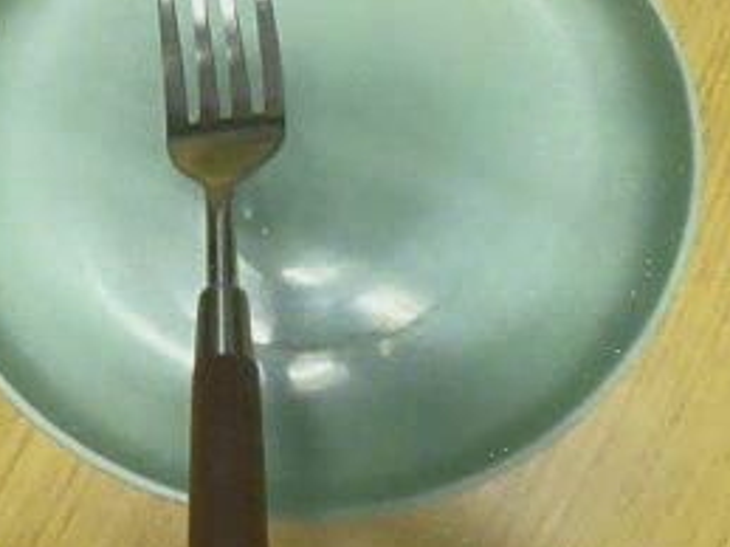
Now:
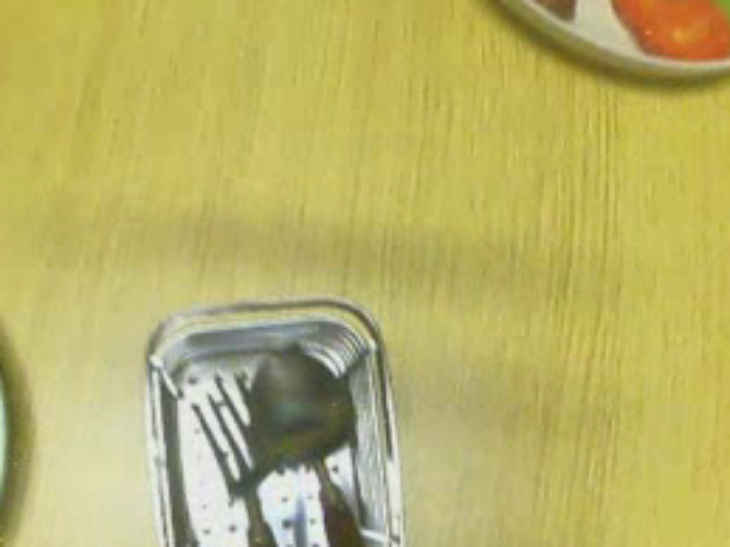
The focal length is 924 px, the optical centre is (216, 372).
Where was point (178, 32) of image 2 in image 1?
out of view
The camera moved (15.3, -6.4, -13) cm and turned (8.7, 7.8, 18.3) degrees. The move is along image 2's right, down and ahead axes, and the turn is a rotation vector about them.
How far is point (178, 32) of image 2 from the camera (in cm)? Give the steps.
Match in image 1: out of view, so can't triangulate
Depth by eye ≈ 41.3 cm
